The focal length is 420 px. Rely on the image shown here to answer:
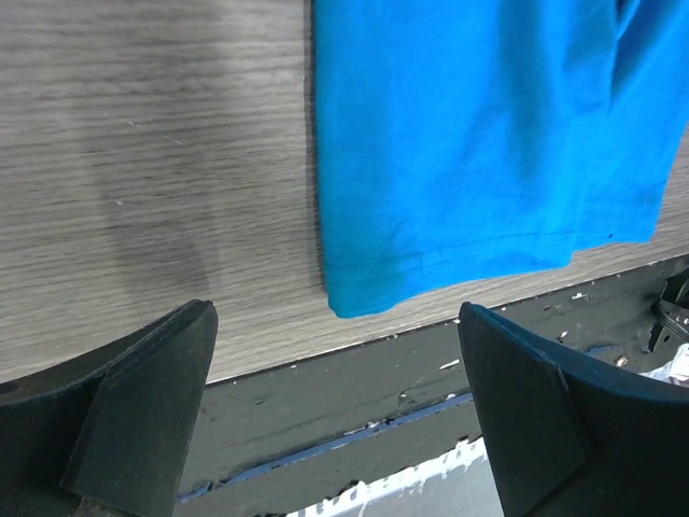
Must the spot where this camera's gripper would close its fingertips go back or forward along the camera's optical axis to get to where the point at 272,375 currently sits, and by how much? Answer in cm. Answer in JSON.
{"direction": "forward", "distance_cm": 3.7}

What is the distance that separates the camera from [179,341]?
117 mm

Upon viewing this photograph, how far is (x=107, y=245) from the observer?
13.6 cm

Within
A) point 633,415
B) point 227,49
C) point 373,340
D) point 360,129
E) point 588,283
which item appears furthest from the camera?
point 588,283

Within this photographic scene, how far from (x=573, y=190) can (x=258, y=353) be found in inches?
6.11

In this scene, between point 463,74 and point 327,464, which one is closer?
point 463,74

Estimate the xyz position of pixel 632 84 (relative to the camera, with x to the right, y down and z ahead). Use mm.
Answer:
(113, -69, 165)

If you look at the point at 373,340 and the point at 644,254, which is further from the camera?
the point at 644,254

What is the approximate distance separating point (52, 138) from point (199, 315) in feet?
0.213

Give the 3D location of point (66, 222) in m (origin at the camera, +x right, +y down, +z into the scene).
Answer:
(-0.086, -0.012, 0.128)

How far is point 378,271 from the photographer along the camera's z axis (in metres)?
0.169

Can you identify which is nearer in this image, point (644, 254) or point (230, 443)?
point (230, 443)

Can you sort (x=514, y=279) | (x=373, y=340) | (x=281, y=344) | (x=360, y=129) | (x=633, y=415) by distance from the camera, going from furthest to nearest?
1. (x=514, y=279)
2. (x=373, y=340)
3. (x=281, y=344)
4. (x=360, y=129)
5. (x=633, y=415)

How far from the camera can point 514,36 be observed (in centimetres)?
15.2

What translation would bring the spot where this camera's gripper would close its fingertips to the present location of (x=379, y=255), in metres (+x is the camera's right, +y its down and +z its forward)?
(0.017, -0.020, 0.018)

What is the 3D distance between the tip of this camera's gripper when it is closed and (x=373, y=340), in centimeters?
6.0

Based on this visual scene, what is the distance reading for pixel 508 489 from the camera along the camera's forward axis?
0.351 ft

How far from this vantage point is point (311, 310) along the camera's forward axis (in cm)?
18.0

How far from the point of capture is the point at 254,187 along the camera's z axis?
0.482 feet

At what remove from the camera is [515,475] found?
0.103 metres

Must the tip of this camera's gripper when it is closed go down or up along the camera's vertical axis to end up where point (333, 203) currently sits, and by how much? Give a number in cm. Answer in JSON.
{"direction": "up", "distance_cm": 3.9}

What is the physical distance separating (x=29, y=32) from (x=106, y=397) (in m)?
0.094

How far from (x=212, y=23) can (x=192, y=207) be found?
5.6 cm

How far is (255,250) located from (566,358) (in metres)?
0.108

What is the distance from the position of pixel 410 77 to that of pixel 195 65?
71mm

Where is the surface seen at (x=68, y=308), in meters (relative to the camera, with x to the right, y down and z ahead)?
(-0.093, 0.016, 0.140)

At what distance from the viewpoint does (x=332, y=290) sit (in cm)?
16.5
